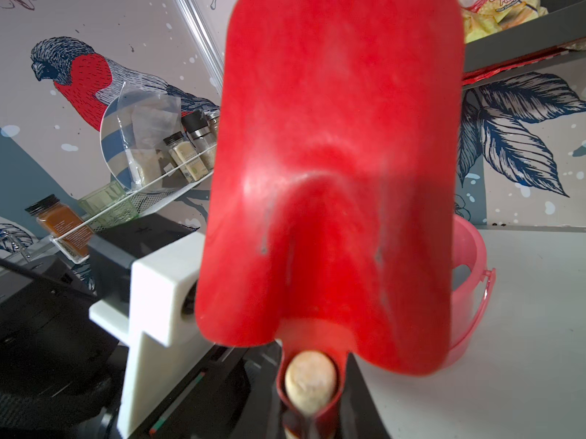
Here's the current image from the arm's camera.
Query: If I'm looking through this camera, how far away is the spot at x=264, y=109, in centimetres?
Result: 5.8 centimetres
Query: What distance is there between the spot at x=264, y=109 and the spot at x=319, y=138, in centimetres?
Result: 1.4 centimetres
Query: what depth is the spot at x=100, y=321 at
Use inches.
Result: 4.1 inches
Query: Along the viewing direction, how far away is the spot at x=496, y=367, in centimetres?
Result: 34.2 centimetres
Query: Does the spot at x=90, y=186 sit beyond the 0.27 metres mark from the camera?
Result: Yes
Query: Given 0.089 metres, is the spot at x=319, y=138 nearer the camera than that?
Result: Yes
